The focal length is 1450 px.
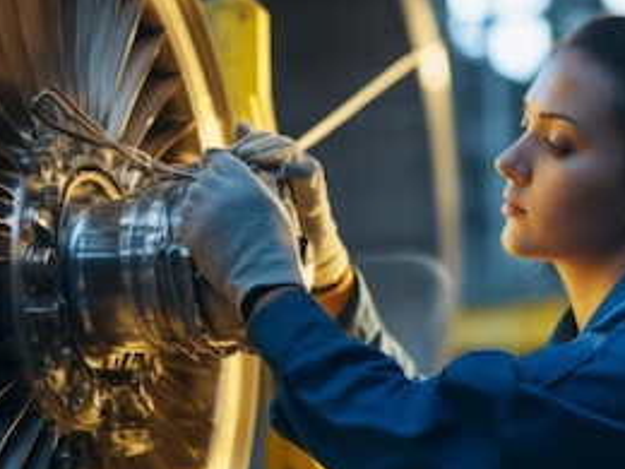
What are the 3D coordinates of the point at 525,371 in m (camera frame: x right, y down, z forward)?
(0.19, 0.12, 1.26)

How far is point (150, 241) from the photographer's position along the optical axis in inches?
58.7

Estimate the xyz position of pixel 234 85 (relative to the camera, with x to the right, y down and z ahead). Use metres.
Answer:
(-0.12, -0.23, 2.28)

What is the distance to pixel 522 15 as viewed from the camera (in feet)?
35.2

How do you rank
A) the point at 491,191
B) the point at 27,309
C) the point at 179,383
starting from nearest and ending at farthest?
the point at 27,309, the point at 179,383, the point at 491,191

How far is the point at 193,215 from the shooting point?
1414mm

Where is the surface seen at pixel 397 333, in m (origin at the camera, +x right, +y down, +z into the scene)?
(0.24, 0.28, 4.11)

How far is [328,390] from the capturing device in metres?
1.25

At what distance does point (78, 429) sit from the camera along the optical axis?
1.57 meters

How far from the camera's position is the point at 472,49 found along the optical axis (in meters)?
10.2

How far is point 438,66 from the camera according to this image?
424cm

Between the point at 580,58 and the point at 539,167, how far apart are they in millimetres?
118

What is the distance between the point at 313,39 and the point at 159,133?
8.12 feet

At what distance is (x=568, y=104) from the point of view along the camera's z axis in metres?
1.47

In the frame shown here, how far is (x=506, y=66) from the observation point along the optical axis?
10.4m

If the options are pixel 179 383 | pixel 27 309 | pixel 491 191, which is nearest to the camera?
pixel 27 309

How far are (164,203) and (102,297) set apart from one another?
0.12 meters

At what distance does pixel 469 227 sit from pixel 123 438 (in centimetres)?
844

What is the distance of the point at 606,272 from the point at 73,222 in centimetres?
57

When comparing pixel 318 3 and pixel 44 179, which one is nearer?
pixel 44 179

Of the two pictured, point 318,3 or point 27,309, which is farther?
point 318,3

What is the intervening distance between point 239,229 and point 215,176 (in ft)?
0.23

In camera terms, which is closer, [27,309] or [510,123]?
[27,309]
